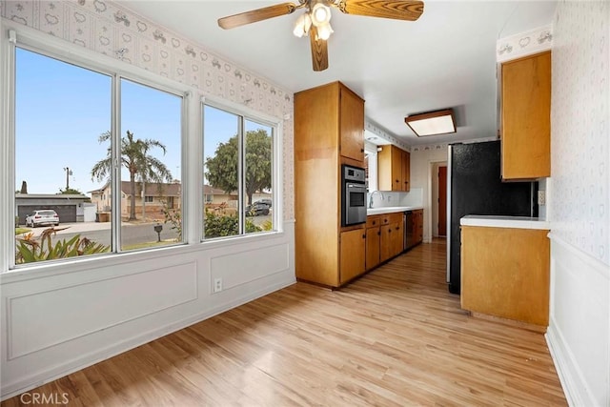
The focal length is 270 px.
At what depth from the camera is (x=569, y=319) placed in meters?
1.54

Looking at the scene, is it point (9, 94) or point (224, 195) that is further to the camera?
point (224, 195)

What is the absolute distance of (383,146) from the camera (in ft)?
18.6

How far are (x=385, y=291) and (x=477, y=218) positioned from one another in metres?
1.27

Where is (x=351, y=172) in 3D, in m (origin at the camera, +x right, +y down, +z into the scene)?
(0.58, -0.38, 3.33)

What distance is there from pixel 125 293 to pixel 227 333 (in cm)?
81

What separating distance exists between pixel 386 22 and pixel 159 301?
2778 millimetres

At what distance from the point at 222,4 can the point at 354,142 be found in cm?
205

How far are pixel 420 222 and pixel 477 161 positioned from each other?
3.56 meters

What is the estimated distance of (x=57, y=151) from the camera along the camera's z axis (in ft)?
5.72

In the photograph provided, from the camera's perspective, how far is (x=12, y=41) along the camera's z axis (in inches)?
58.3

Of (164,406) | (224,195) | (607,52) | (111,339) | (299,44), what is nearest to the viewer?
(607,52)

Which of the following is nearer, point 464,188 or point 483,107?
point 464,188

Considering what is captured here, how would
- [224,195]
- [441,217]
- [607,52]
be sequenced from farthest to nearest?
1. [441,217]
2. [224,195]
3. [607,52]

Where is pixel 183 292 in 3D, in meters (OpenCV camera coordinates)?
(-1.03, 0.75, 2.27)

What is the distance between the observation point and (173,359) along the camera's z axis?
70.6 inches

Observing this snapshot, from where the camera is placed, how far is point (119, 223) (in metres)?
1.99

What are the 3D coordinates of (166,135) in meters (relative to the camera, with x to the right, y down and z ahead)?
(-1.18, -0.58, 2.28)

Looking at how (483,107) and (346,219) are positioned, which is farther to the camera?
(483,107)

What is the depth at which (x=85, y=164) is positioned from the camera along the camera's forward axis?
186cm

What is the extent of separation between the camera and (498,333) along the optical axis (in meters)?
2.10

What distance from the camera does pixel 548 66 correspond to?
209 cm

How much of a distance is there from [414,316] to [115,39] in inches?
127
